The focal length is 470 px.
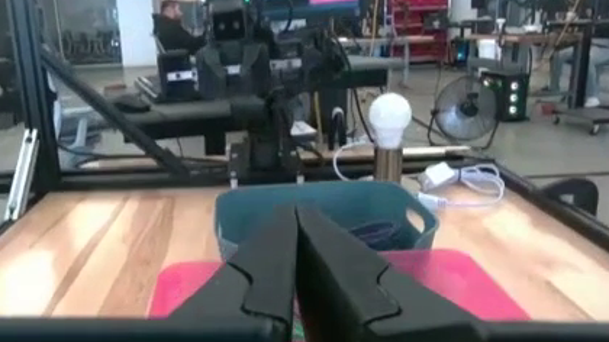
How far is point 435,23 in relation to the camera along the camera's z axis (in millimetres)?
4730

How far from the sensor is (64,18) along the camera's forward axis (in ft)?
13.398

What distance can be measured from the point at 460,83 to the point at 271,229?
3794 mm

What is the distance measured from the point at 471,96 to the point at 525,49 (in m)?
1.255

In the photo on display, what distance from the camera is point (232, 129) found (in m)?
1.028

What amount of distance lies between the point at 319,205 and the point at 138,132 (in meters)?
0.347

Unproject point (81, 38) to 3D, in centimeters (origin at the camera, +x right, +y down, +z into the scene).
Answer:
(-209.8, -124.8, 416.9)

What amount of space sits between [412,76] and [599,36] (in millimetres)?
1526

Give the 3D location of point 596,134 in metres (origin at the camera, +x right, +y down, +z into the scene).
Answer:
(2.318, -0.306, 4.039)

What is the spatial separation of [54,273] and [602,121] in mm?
4521

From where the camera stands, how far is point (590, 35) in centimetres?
393.1

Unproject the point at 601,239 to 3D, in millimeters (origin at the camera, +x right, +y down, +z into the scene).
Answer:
(322, 74, 561)

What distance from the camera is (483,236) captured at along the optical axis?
58.3 cm

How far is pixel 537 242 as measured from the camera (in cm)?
57.2

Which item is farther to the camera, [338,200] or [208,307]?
[338,200]

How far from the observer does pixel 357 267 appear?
0.247 feet

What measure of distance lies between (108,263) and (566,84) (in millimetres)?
5032

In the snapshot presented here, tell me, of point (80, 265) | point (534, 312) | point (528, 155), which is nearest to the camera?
point (534, 312)

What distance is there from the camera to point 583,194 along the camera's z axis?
0.658 m

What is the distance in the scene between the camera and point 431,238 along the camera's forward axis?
420 mm

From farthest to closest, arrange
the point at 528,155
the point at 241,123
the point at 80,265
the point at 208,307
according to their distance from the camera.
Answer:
1. the point at 528,155
2. the point at 241,123
3. the point at 80,265
4. the point at 208,307

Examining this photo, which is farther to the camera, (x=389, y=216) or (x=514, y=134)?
(x=514, y=134)

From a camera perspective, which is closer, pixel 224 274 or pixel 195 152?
pixel 224 274
